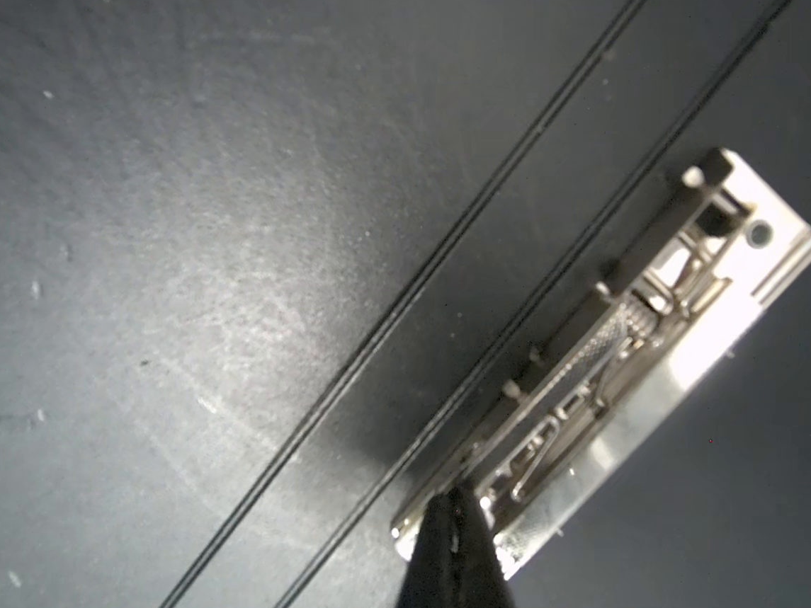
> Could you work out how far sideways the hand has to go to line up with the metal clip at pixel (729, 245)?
right: 5.2cm
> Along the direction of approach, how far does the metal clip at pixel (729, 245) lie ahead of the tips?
1.7cm
